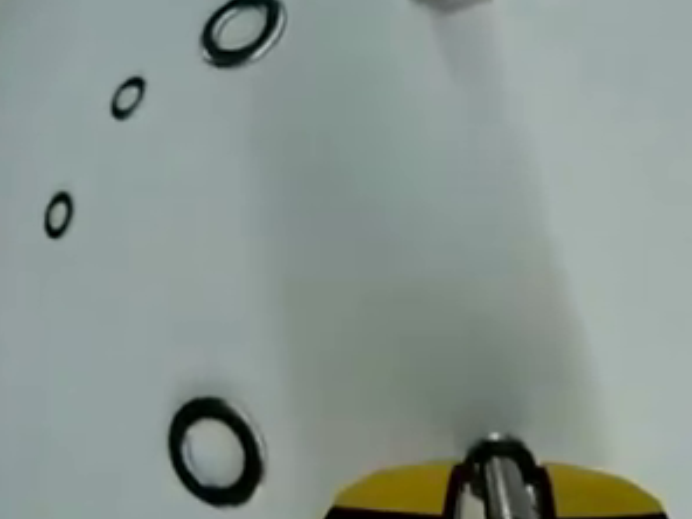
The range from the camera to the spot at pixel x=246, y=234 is 157 mm.
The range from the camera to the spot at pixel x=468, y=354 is 133 mm.
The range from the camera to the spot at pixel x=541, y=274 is 132 mm.
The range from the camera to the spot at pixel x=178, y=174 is 169 mm.
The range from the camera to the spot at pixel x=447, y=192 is 144 mm.
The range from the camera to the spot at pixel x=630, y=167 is 132 mm.
